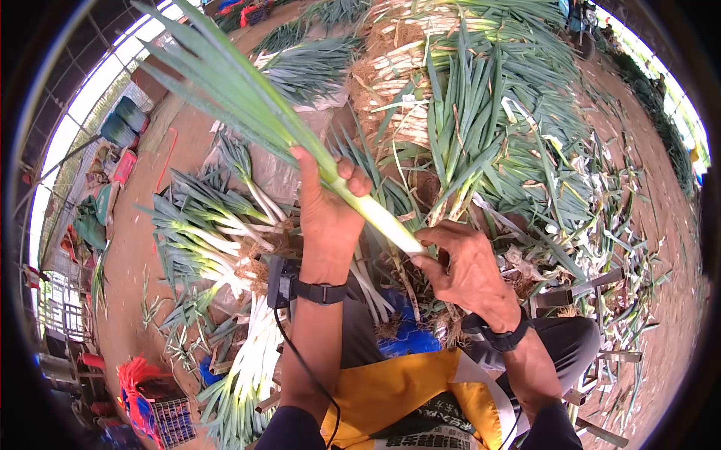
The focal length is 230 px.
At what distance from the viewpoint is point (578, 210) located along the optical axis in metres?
0.63

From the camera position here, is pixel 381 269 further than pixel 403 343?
Yes

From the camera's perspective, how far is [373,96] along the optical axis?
81.9 centimetres

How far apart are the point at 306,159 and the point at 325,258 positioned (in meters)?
0.11

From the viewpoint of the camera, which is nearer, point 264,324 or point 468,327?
point 468,327

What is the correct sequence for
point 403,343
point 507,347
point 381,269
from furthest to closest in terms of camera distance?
1. point 381,269
2. point 403,343
3. point 507,347

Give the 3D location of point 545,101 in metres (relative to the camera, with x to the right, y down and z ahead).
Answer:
(0.715, -0.493, 0.600)

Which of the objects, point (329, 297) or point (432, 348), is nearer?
point (329, 297)

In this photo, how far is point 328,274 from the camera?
26.6cm

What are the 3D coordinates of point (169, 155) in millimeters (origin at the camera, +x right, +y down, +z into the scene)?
(-1687, -610, 1394)

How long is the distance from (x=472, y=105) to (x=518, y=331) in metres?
0.73

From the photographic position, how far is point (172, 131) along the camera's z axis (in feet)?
4.78

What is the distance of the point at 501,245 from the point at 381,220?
0.71 m

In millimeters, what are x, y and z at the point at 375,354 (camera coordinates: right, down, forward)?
(19, 220, 355)

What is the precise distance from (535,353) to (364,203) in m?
0.31

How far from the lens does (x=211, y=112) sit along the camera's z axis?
0.24 meters

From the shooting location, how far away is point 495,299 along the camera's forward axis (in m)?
0.23

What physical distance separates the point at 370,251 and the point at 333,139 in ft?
1.84

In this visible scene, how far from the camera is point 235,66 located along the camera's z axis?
0.18 m

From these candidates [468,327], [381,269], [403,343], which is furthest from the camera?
[381,269]

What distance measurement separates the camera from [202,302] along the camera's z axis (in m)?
0.82

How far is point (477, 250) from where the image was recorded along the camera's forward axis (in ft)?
0.79

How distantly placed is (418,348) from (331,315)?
505 mm
